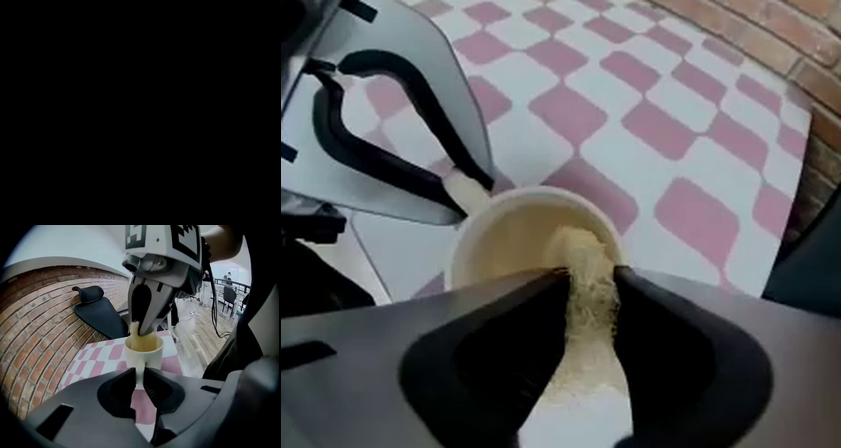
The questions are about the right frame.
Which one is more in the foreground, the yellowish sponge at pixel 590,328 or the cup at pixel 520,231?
the yellowish sponge
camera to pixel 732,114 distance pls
about 12.5 in
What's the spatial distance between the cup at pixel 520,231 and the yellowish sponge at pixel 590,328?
about 2.3 in
